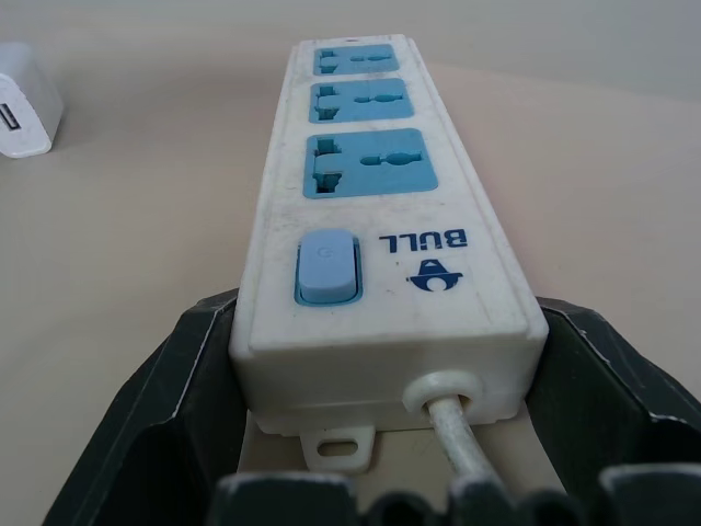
deeper of the spot at <229, 439> and the spot at <73, 111> - The spot at <73, 111>
range to the blue switch at pixel <328, 265> - 7.8 cm
depth at the spot at <385, 292> - 7.7 cm
estimated depth of the spot at <394, 302> - 7.5 cm
the spot at <383, 98> depth value - 14.0 cm
depth to the spot at <280, 194> - 10.2 cm
the spot at <484, 354> camera distance - 7.3 cm
